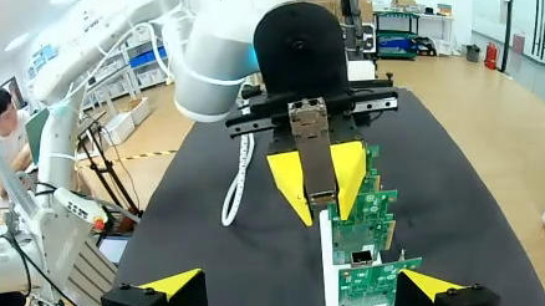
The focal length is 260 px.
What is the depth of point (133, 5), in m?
0.409
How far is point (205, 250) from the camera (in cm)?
38.7
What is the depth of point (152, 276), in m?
0.349
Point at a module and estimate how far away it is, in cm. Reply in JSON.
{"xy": [317, 159], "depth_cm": 11.2}
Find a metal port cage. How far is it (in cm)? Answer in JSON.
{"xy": [361, 256], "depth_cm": 18.5}
